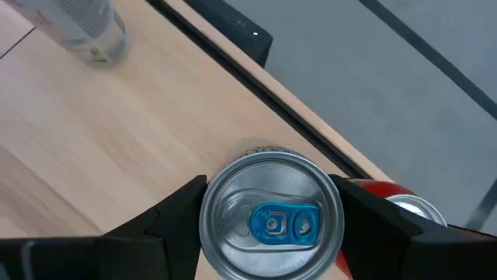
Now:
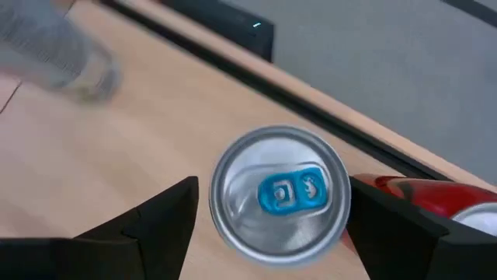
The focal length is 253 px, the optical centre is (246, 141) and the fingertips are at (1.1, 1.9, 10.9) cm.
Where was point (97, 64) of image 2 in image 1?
[113, 31]
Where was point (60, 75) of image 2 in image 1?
[81, 33]
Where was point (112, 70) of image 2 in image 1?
[124, 40]
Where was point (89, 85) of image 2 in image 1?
[102, 50]
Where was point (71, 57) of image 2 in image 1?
[94, 20]
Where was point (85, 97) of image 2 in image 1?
[94, 60]
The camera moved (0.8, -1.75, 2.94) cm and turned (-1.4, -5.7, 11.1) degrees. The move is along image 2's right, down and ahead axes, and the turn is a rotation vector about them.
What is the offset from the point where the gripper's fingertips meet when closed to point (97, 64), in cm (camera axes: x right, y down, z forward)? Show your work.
Match in image 1: (113, 31)
Lens distortion: small
Without the rotation = (113, 31) rotated by (1.4, 5.7, -11.1) degrees = (124, 54)
Shift in x = 124 − 97 = 27 px
Pixels from centre = 124 − 246 = -122 px
Depth = (focal length × move right − pixels from centre × move ahead) / shift = (253 × 0.8 − (-122) × 2.94) / 27 = (202.4 − (-358.68)) / 27 = 561.08 / 27 = 20.8 cm
Right of the camera ≈ -12.5 cm
Down from the camera ≈ -6.5 cm
From the fingertips = (right, down, depth) − fingertips = (-12.5, -6.5, 20.8) − (1.1, 1.9, 10.9) = (-13.6, -8.4, 9.9) cm
Between the fingers? no
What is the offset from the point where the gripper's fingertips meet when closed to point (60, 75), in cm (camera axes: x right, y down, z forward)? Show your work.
Match in image 1: (81, 33)
Lens distortion: small
Without the rotation = (81, 33) rotated by (1.4, 5.7, -11.1) degrees = (97, 62)
Shift in x = 97 − 60 = 37 px
Pixels from centre = 97 − 246 = -149 px
Depth = (focal length × move right − pixels from centre × move ahead) / shift = (253 × 0.8 − (-149) × 2.94) / 37 = (202.4 − (-438.06)) / 37 = 640.46 / 37 = 17.3 cm
Right of the camera ≈ -13.0 cm
Down from the camera ≈ -4.6 cm
From the fingertips = (right, down, depth) − fingertips = (-13.0, -4.6, 17.3) − (1.1, 1.9, 10.9) = (-14.1, -6.5, 6.4) cm
Between the fingers? no
